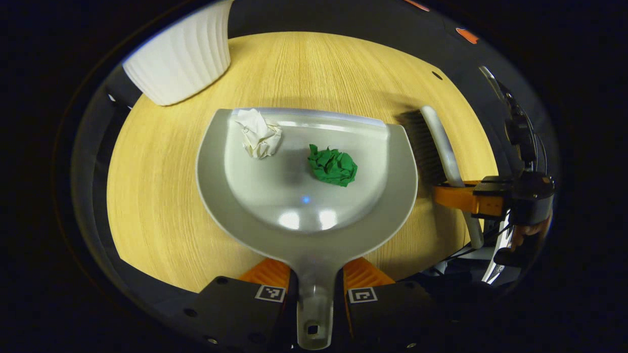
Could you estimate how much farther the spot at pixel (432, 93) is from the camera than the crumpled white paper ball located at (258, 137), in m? Roughly 0.142 m
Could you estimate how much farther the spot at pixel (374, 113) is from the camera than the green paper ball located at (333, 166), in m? Roughly 0.074 m
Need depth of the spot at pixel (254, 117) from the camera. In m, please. Roughly 0.140 m
